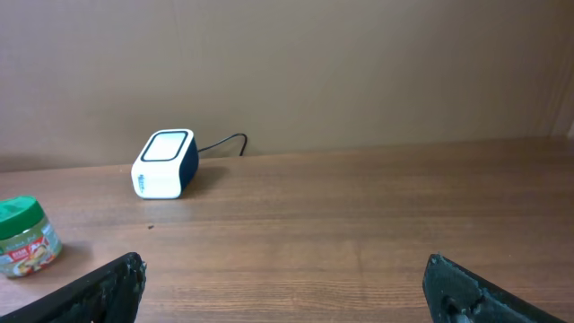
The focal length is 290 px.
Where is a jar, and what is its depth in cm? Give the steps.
Location: (26, 237)
Opposite edges: (30, 196), (30, 272)
Size in the image = 272 - 196 = 76 px
Physical size: about 9.4 cm
Distance from the camera = focal length * physical size / size in the image = 290 * 9.4 / 76 = 35.9 cm
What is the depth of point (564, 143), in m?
0.573
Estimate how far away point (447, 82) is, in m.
0.568
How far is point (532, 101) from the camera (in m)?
0.577
